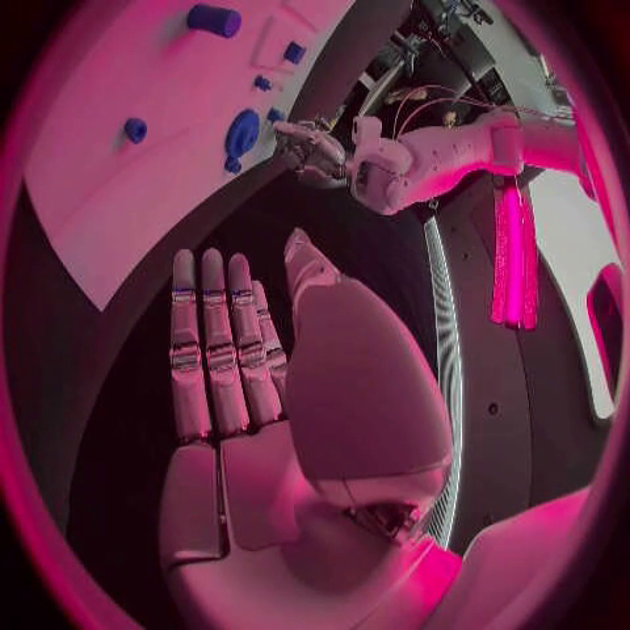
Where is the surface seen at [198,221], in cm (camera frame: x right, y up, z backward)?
(-19.6, 13.2, -26.1)

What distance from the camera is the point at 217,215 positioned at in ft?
1.03

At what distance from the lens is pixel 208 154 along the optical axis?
166 mm

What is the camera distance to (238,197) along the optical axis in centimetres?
35.0

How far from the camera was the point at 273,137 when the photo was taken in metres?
0.28

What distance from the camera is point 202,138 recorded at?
0.460ft

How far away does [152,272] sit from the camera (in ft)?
0.66

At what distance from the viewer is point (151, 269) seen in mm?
197

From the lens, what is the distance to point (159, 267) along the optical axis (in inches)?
8.41
